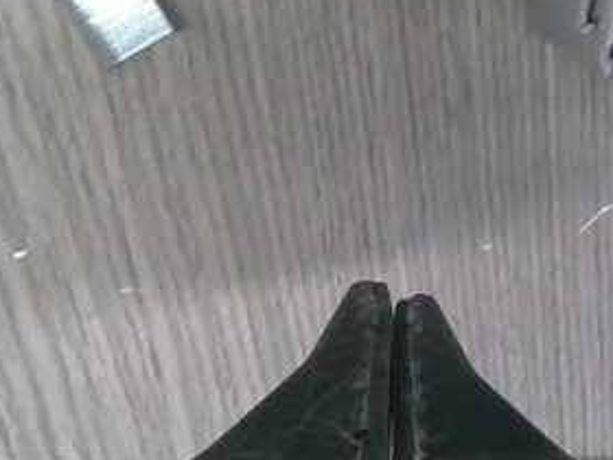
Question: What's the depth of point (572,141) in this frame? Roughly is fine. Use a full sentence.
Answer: The estimated depth of point (572,141) from the camera is 173 mm.

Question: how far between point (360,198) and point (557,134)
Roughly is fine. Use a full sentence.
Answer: A straight line from point (360,198) to point (557,134) would be 39 mm long.

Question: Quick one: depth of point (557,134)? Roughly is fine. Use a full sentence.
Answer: The distance between the camera and point (557,134) comes out to 172 mm.

